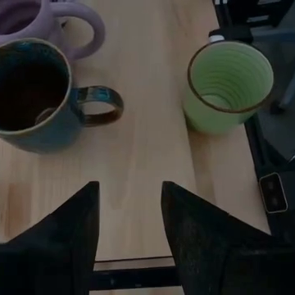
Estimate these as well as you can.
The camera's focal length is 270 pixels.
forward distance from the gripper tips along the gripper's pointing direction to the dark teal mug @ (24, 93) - 20.2 cm
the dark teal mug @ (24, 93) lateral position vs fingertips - 10.8 cm left
